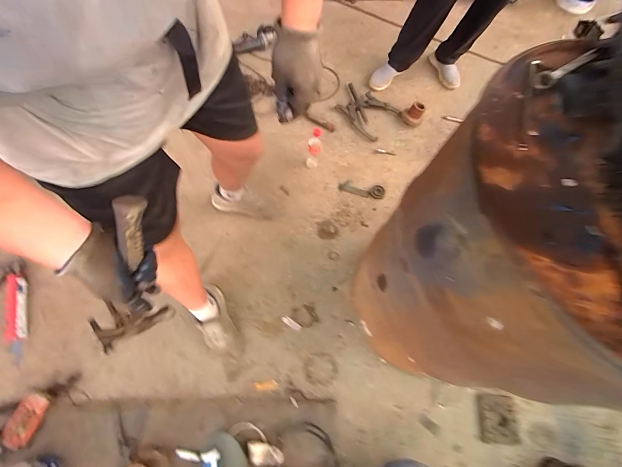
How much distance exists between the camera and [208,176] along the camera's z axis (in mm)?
1349

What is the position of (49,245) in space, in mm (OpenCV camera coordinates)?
(-344, 16, 379)

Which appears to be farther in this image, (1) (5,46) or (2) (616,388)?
(2) (616,388)

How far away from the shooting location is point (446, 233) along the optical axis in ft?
1.505

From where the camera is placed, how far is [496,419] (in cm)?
105.5

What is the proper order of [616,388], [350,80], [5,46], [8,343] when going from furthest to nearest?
[350,80]
[8,343]
[616,388]
[5,46]

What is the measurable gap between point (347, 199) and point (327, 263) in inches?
13.33

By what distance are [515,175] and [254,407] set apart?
1.064 meters

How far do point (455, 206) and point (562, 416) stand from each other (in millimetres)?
1264

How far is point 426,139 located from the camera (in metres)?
1.507

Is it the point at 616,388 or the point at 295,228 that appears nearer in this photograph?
the point at 616,388

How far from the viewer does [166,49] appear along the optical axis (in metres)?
0.393

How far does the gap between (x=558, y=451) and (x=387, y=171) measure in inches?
50.03

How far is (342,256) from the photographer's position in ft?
4.110

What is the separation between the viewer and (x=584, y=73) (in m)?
0.453

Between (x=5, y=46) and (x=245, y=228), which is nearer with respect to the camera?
(x=5, y=46)

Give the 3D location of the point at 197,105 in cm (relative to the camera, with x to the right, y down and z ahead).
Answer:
(-22.1, -24.8, 56.0)

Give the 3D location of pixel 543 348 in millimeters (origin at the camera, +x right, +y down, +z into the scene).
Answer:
(296, 147, 367)

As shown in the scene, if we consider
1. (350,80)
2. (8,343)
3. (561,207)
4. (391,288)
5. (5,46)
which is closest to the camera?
(5,46)

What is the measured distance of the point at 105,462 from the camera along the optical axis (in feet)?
3.129

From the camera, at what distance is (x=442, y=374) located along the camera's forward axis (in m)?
0.739

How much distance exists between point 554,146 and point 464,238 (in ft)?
0.632

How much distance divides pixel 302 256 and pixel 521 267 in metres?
0.971
